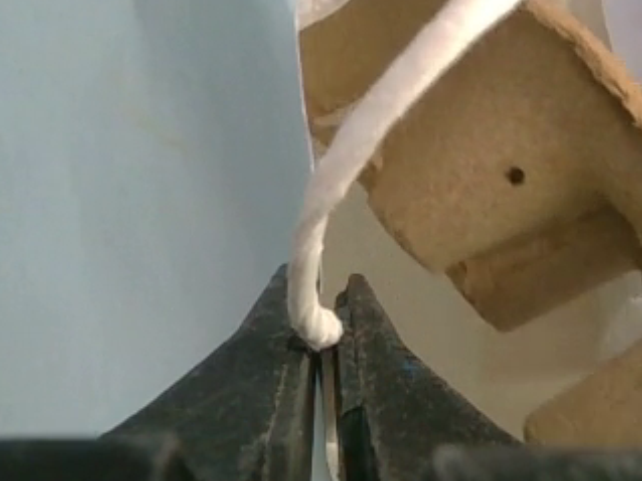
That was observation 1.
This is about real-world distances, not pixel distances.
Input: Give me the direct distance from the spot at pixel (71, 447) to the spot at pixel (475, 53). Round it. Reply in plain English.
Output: approx 11 cm
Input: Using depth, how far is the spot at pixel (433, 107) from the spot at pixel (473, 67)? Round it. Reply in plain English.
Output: Around 1 cm, point to point.
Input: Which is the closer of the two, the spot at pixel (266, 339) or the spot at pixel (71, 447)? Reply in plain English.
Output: The spot at pixel (71, 447), it seems.
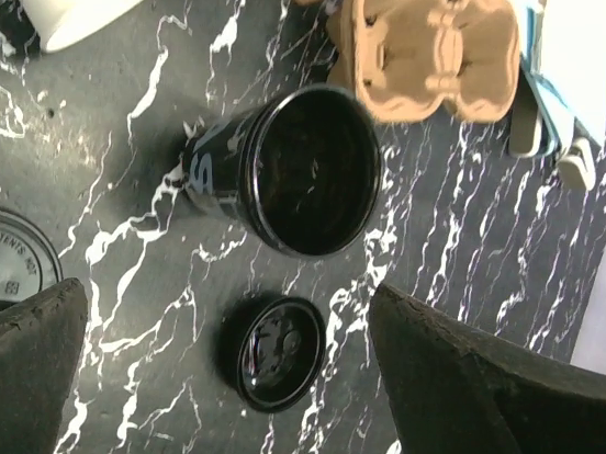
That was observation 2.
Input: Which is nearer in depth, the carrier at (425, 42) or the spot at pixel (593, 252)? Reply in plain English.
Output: Going with the carrier at (425, 42).
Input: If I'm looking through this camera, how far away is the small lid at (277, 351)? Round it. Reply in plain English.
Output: Close to 37 cm.
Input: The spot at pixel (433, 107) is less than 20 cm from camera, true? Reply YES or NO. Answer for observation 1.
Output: YES
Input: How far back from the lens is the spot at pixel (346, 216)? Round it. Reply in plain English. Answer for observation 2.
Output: Somewhere near 28 cm.
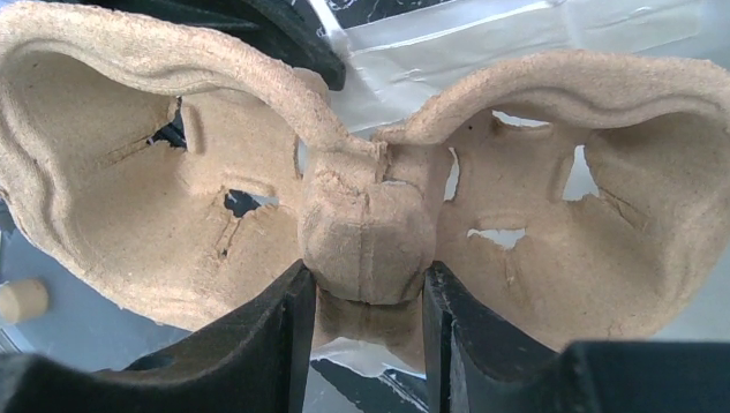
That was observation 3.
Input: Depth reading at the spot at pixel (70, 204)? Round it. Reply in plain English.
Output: The spot at pixel (70, 204) sits about 15 cm away.
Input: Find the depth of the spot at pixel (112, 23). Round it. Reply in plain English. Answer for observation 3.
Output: Approximately 12 cm.
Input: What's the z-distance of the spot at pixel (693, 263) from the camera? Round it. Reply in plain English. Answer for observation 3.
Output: 13 cm, roughly.
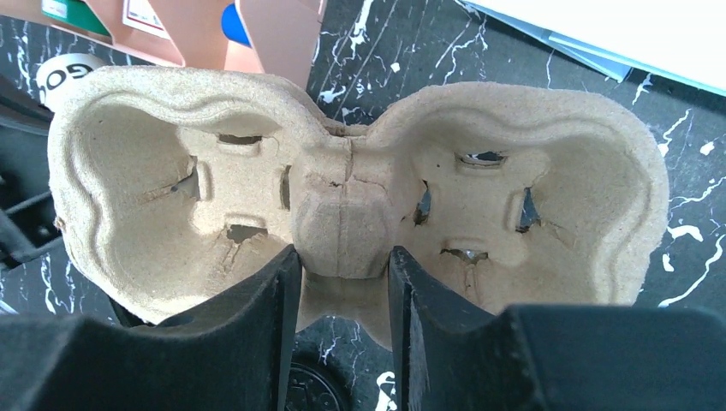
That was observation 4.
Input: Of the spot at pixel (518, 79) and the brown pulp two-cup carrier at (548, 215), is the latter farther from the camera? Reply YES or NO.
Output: NO
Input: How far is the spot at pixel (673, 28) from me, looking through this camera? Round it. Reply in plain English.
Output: 17 cm, roughly.
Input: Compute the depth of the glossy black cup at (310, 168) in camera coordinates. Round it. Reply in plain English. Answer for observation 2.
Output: About 30 cm from the camera.
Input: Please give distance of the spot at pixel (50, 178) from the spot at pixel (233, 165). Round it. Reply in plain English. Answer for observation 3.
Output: About 5 cm apart.
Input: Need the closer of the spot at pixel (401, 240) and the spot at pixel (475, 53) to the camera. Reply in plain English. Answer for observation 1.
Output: It's the spot at pixel (475, 53).
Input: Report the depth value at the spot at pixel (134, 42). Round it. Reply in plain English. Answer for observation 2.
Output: 27 cm from the camera.
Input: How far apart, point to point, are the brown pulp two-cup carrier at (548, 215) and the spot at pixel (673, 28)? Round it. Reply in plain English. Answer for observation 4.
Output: Somewhere around 11 cm.
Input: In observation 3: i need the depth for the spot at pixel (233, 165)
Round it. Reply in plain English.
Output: Depth: 17 cm.
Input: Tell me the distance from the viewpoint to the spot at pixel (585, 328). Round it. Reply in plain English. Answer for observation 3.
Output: Somewhere near 14 cm.
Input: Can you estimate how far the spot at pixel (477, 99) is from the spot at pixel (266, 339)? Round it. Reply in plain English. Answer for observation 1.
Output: Roughly 6 cm.
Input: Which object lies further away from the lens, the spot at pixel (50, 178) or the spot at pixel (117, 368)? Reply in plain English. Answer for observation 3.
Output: That would be the spot at pixel (117, 368).
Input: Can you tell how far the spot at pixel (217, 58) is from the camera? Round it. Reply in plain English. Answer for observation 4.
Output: Maybe 30 cm.
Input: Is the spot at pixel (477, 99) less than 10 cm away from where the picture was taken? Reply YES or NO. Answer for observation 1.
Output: NO
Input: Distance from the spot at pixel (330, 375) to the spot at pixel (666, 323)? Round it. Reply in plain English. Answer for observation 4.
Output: Somewhere around 32 cm.
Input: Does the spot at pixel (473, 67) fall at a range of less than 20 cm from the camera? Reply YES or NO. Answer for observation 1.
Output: YES
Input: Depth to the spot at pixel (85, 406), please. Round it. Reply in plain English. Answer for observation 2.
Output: Roughly 28 cm from the viewpoint.
